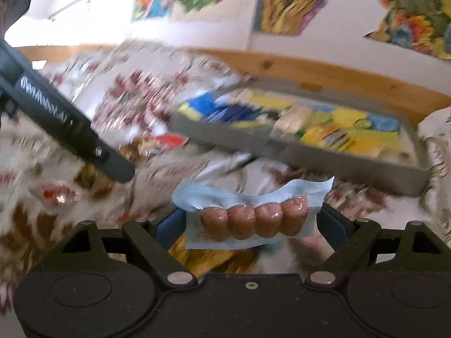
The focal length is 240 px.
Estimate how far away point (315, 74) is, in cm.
49.8
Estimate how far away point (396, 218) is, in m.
0.200
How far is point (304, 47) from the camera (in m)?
0.558
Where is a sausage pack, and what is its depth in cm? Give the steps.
Pixel: (222, 219)
Opposite edges: (186, 214), (317, 213)
Span in the image = sqrt((317 - 186)**2 + (214 - 213)**2) = 131 px
True span ~ 6.6 cm
Depth = focal length * true span / span in the image = 240 * 6.6 / 131 = 12.1 cm
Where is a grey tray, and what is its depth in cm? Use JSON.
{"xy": [405, 179], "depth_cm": 22.9}
